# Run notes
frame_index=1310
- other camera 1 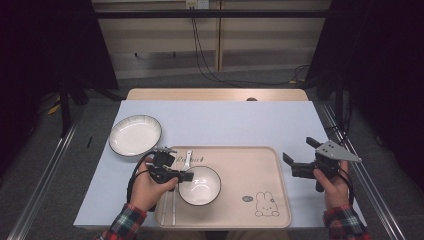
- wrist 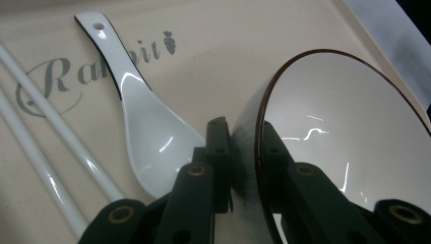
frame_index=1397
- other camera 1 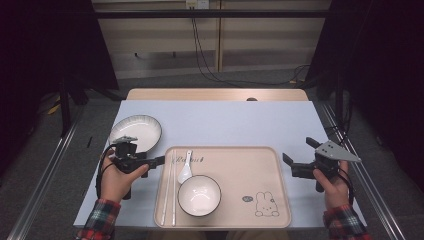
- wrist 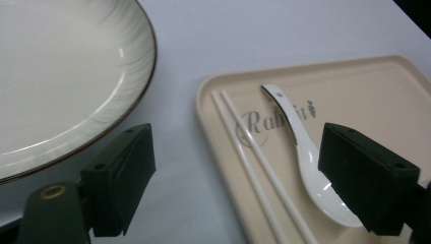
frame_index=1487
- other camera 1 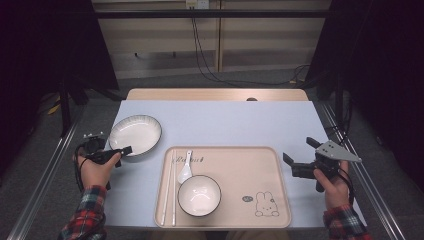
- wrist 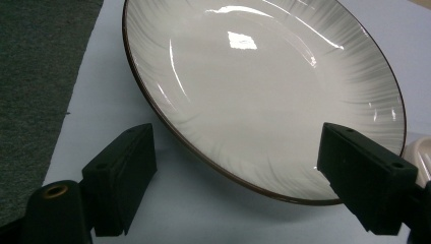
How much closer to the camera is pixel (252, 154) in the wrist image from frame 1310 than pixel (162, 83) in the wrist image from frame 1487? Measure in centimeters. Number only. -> 3.9
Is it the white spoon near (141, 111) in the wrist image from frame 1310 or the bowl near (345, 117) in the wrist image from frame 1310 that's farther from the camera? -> bowl
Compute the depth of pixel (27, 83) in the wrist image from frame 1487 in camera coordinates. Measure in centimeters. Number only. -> 72.1
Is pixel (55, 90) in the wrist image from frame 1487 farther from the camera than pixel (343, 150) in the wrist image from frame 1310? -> Yes.
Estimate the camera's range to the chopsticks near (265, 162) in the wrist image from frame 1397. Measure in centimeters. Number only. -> 17.1
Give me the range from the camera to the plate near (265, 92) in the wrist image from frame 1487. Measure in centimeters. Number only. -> 15.2
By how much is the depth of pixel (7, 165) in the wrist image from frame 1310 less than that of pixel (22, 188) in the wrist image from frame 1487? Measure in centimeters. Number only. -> 50.9
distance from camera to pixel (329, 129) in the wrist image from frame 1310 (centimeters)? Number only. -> 17.6
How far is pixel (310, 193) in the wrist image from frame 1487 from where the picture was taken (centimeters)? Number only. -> 9.0
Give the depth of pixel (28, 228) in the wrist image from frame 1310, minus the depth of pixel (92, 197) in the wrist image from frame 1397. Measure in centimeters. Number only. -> 3.6
